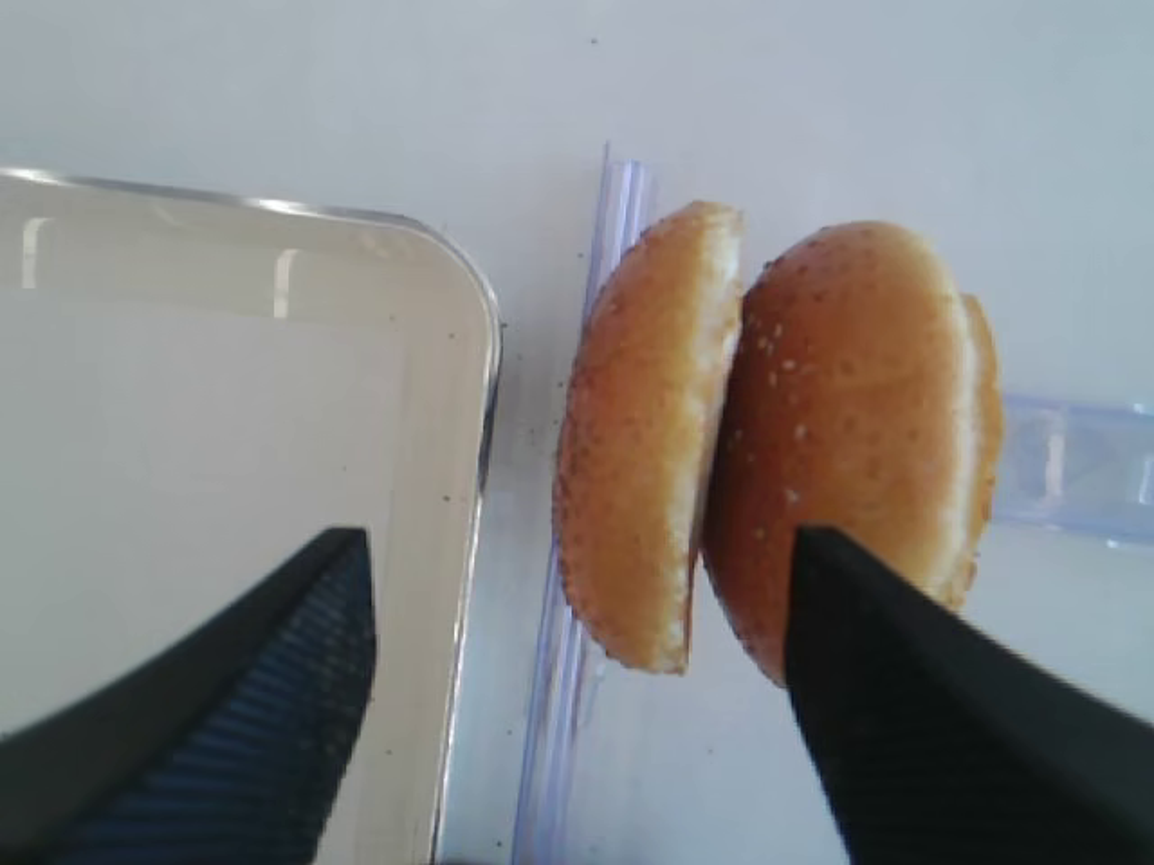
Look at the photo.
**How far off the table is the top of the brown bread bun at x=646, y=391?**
approximately 10.2 cm

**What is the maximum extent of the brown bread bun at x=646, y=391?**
approximately 7.9 cm

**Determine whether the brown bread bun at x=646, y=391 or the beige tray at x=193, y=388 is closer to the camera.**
the brown bread bun

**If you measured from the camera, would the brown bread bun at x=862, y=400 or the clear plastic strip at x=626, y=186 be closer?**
the brown bread bun

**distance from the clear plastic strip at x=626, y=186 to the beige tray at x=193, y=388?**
approximately 12.8 cm

